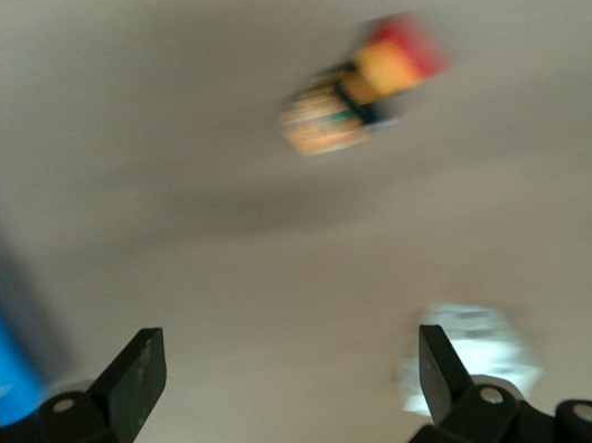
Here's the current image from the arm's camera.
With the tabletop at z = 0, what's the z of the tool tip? 12.4 cm.
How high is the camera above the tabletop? 24.7 cm.
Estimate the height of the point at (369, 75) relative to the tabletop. 2.5 cm.
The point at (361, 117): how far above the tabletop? 2.7 cm.
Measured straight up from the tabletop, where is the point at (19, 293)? 0.0 cm.
